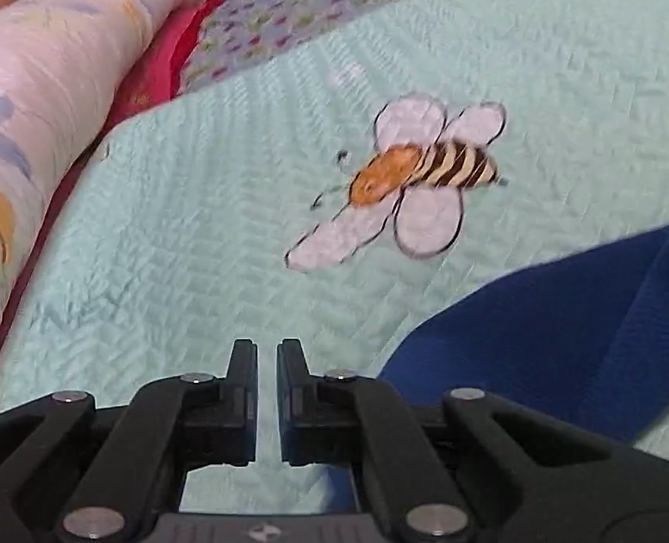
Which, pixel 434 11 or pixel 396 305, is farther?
pixel 434 11

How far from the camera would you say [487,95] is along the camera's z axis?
0.43 meters

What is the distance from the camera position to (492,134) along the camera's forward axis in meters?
0.38

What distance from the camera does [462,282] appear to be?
29.8 cm

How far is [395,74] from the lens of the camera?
517 millimetres

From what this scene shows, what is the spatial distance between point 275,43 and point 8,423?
0.82 metres

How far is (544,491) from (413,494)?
0.056 ft

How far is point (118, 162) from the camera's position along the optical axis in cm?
59.7

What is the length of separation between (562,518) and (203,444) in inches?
2.39

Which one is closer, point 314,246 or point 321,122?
point 314,246

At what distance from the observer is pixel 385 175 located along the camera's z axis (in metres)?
0.40

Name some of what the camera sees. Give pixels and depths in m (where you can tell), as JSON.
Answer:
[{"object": "mint quilt", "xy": [242, 166], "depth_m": 0.496}, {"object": "red cloth", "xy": [164, 56], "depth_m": 0.940}, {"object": "printed bee", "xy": [417, 170], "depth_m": 0.385}, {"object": "blue sweater", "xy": [624, 329]}]

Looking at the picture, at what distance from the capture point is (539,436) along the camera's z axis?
3.48 inches

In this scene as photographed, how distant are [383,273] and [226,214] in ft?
0.55

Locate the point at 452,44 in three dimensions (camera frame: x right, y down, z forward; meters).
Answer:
(0.117, -0.214, 0.521)

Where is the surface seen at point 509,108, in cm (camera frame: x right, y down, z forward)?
(13.0, -11.6, 40.1)

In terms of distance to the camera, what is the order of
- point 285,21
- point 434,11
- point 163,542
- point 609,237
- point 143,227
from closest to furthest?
1. point 163,542
2. point 609,237
3. point 143,227
4. point 434,11
5. point 285,21

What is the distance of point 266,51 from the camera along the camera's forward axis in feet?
2.62
